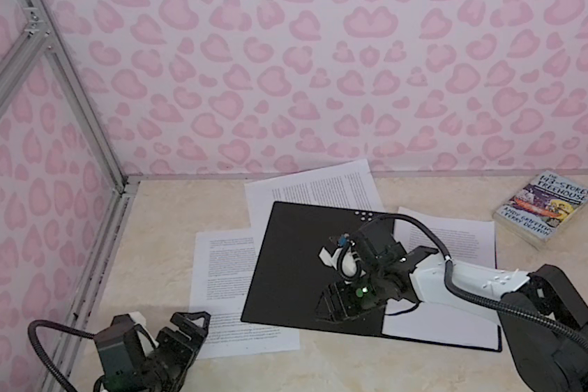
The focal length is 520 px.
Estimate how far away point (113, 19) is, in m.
0.972
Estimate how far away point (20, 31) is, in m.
0.914
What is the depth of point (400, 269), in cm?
75.2
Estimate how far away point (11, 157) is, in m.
0.896
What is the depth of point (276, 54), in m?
1.034
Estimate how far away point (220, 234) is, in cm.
113.1
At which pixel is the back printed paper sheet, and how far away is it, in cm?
(351, 183), 122.1 cm
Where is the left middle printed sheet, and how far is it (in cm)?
(239, 248), 110.1 cm
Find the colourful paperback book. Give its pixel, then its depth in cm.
(539, 209), 113.9 cm
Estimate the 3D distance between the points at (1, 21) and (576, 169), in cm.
122.4
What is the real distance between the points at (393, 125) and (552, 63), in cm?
34.7
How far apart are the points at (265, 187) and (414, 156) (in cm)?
35.9
